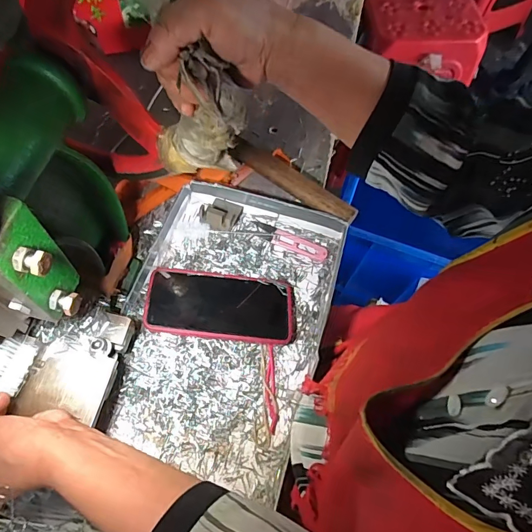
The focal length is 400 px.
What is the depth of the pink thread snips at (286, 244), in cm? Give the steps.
Edges: (256, 230), (327, 257)
Physical size ≈ 9.6 cm
Size in the image = √((327 − 256)² + (257 − 230)²) = 76 px
Distance = focal length × physical size ÷ size in the image = 400 × 9.6 ÷ 76 = 50.5 cm
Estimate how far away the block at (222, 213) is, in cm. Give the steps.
Edges: (201, 212), (242, 212)
Physical size ≈ 5.3 cm
Size in the image = 242 − 201 = 41 px
Distance = focal length × physical size ÷ size in the image = 400 × 5.3 ÷ 41 = 51.7 cm
